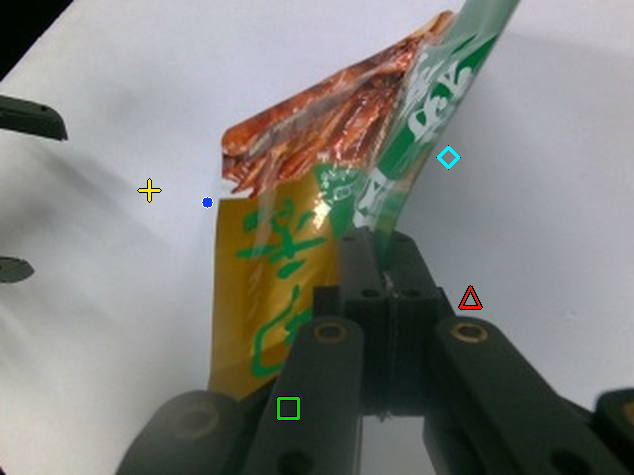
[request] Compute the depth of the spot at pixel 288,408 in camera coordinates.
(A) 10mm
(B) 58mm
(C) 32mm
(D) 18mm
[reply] B
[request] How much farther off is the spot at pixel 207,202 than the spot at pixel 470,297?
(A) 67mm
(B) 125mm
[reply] A
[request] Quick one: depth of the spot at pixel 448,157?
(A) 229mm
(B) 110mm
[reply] A
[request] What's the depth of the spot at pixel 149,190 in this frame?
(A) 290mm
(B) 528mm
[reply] A
